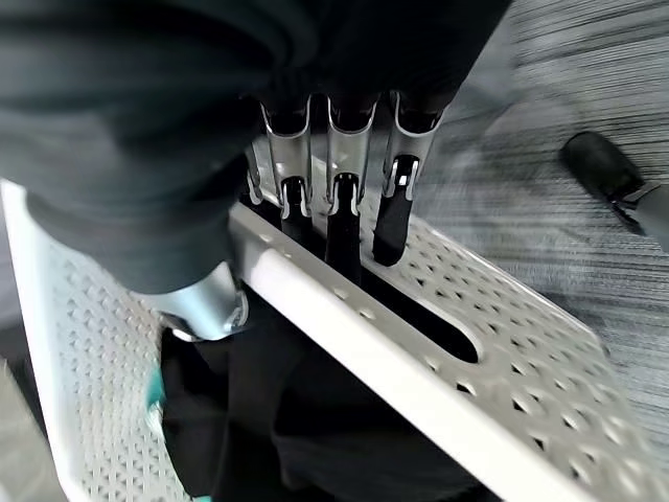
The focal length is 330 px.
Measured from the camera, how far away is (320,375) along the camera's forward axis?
0.134 metres

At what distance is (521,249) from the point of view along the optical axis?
23.42 inches

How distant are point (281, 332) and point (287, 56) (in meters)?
0.104

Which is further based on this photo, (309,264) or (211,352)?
(211,352)

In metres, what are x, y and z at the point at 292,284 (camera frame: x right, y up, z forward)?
(-0.007, -0.005, 0.087)

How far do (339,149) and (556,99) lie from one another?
1.869 feet

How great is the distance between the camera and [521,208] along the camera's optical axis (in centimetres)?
57.4

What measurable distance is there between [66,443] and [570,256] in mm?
699

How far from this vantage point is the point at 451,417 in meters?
0.082

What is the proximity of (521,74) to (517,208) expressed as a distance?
0.210 meters

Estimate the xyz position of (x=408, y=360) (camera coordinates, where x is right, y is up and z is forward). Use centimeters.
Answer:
(2.4, -2.5, 8.8)

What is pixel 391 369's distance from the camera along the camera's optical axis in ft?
0.289

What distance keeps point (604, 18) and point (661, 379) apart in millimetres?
569

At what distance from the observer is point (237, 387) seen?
150mm

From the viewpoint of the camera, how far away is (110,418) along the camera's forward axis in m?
0.224

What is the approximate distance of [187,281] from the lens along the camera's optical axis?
0.074 metres

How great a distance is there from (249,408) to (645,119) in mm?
638

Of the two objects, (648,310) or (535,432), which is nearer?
(535,432)

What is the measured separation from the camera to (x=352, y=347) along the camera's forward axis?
0.299 feet

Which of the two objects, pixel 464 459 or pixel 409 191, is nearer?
pixel 464 459

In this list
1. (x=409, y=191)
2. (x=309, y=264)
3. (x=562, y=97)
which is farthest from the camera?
(x=562, y=97)

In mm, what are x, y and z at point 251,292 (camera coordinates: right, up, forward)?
(-19, -7, 95)

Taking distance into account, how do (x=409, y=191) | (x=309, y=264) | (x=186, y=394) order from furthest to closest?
(x=186, y=394) > (x=409, y=191) > (x=309, y=264)
